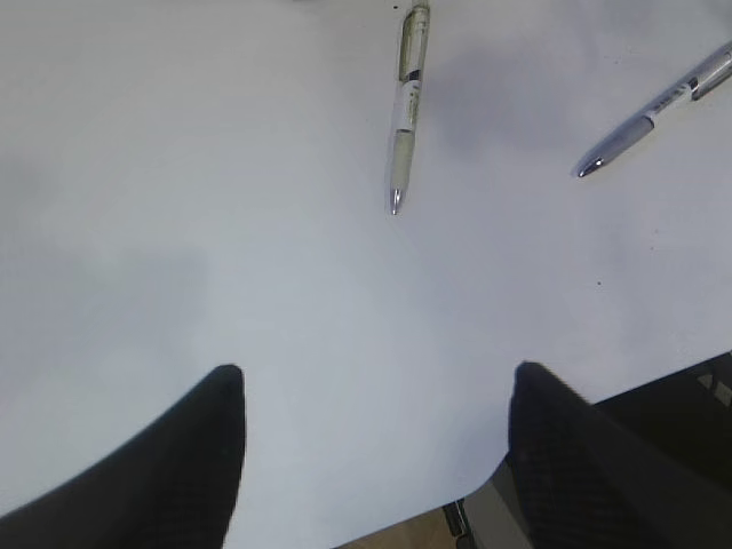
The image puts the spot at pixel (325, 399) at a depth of 362 mm.
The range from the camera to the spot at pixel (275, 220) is 371 mm.
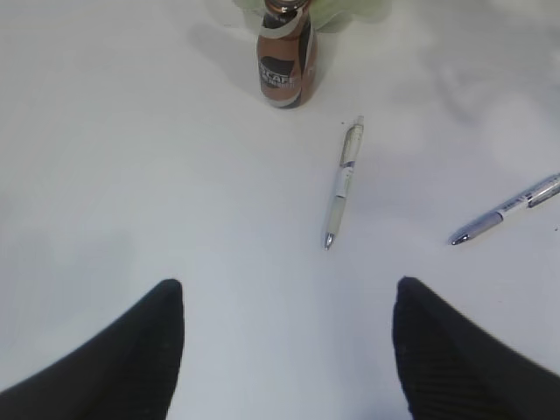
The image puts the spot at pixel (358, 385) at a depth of 378 mm.
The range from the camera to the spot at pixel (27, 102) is 466 mm.
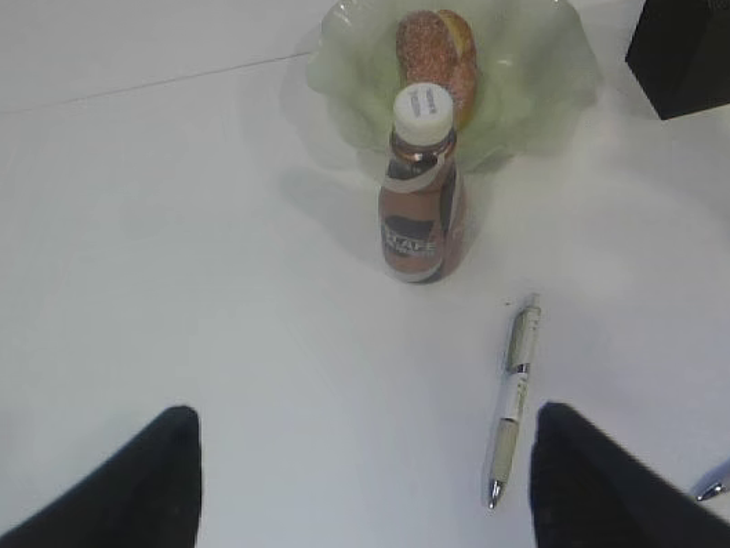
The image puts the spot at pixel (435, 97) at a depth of 360 mm.
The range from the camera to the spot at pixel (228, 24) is 631 mm.
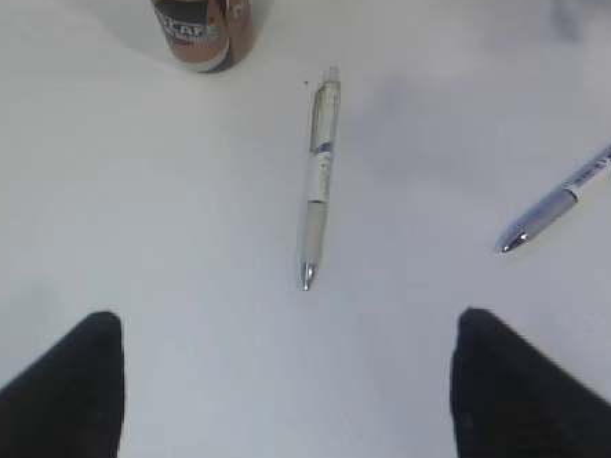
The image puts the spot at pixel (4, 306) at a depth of 409 mm.
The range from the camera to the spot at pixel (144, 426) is 393 mm.
